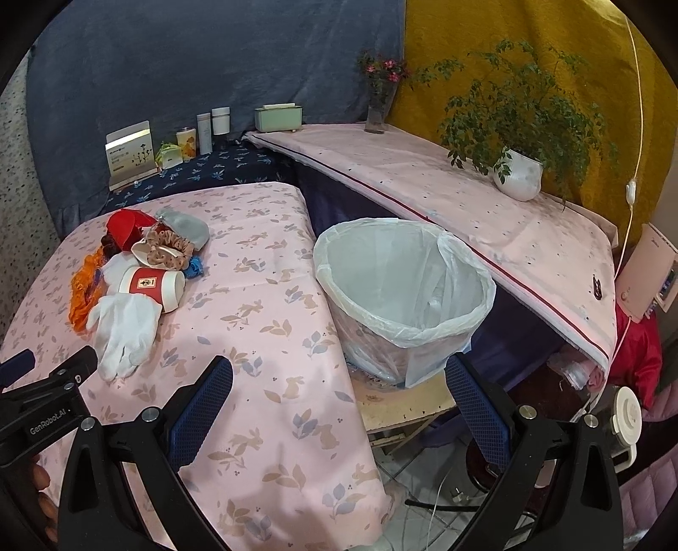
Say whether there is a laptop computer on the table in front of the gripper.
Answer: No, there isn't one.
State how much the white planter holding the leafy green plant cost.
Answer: The photo can't show what the planter cost, so I can't tell.
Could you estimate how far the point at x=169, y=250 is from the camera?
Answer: 30.3cm.
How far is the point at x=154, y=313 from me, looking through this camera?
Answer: 24.5cm.
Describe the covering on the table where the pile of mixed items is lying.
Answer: A pink cloth with a leaf print
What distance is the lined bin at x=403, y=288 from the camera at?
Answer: 51.8cm.
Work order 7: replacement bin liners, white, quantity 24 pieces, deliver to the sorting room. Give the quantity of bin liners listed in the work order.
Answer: 24 pieces
